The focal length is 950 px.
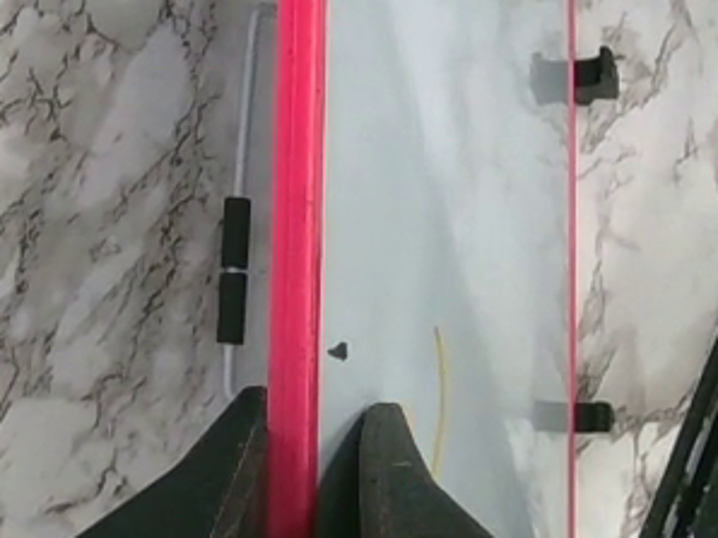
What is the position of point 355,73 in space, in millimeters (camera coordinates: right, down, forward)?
(-1, -29, 141)

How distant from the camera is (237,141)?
1.184ft

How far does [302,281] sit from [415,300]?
0.054 meters

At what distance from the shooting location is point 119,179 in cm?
33.9

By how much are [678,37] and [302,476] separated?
42.3cm

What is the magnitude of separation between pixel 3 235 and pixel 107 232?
0.115ft

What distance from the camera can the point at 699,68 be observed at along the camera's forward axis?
19.10 inches

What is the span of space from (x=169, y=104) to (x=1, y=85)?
0.059 m

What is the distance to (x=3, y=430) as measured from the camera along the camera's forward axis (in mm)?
312

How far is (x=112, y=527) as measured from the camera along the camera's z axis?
0.092 m

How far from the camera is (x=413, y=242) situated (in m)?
0.173

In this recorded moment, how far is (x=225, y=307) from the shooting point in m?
0.349

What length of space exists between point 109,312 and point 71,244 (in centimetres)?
2.7

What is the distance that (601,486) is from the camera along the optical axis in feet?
1.411

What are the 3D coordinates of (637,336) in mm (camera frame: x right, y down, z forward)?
(132, 32, 449)

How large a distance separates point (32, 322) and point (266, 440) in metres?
0.221

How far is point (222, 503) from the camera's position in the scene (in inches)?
3.87

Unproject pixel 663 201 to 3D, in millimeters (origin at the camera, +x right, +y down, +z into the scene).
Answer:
(149, -33, 464)
